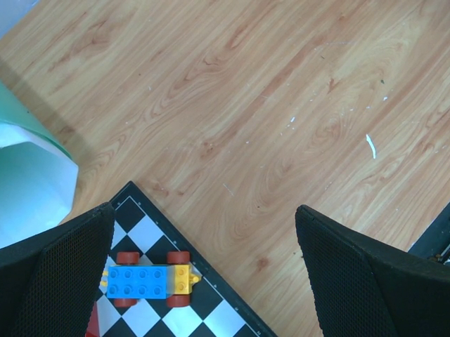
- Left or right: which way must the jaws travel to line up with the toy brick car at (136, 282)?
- Left.
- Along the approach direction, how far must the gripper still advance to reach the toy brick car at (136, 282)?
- Approximately 29 millimetres.
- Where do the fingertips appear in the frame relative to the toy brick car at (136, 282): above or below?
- Above.
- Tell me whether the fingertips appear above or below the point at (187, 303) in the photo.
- Above.
